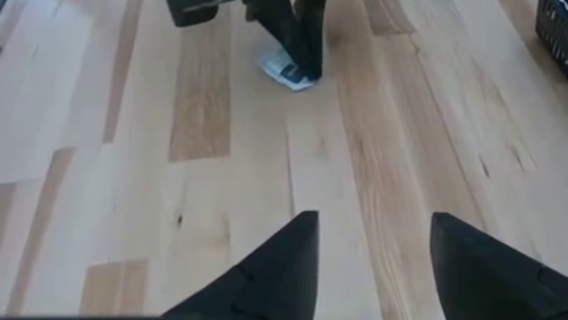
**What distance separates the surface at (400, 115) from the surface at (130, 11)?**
Approximately 29.2 cm

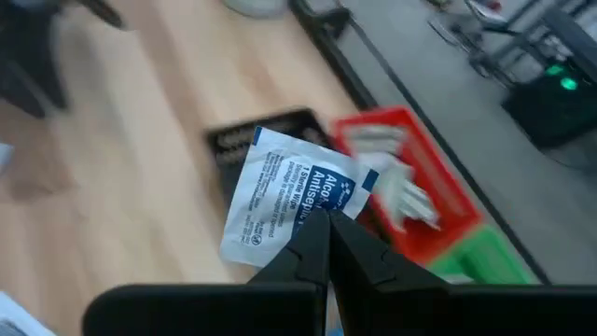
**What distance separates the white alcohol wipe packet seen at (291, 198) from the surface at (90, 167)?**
Approximately 21.9 cm

